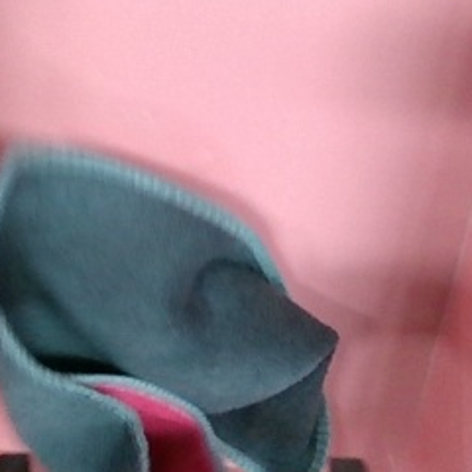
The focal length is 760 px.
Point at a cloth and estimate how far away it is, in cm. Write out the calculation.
Pixel: (134, 335)
Edge pixels: (18, 431), (257, 238)
Size in the image = √((257 - 18)² + (431 - 238)²) = 307 px
Real size ≈ 12.5 cm
Distance from the camera = focal length · real size / size in the image = 760 · 12.5 / 307 = 30.9 cm
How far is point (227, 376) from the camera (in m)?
0.296
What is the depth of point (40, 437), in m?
0.309
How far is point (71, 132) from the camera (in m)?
0.283
